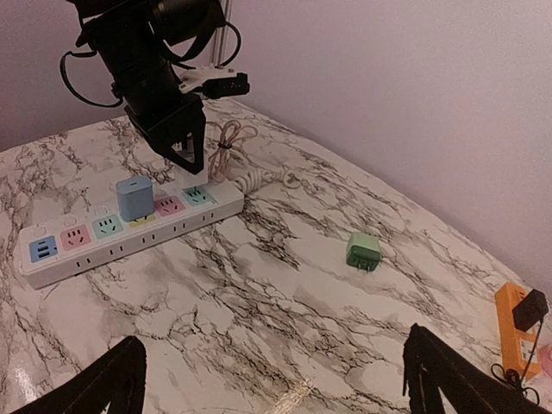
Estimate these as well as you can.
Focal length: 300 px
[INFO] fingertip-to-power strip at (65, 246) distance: 29.1 centimetres
